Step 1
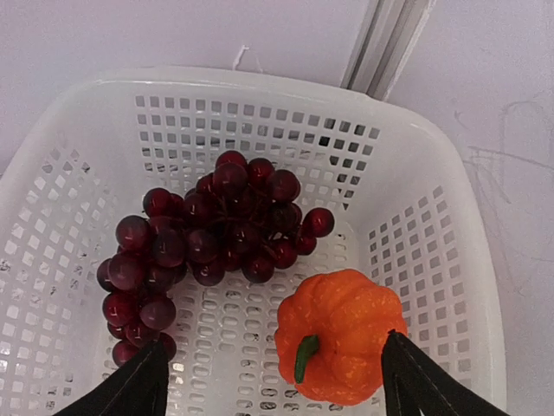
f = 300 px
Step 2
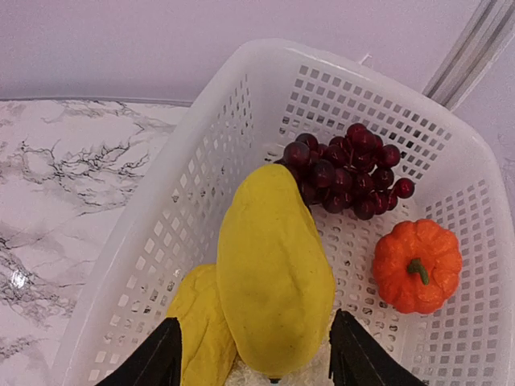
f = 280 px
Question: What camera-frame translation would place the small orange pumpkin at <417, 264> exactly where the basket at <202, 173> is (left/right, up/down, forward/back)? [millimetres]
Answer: 151 millimetres to the left / 65 millimetres up / 1 millimetre back.

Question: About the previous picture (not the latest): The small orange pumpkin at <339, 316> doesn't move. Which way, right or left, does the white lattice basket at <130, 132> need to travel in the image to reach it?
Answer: Right.

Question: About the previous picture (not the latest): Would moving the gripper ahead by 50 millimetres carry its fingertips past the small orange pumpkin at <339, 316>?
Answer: Yep.

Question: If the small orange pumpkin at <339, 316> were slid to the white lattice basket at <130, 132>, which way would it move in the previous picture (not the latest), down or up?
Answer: Up.

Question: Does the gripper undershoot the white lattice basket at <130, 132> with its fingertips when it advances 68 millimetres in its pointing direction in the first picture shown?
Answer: Yep.

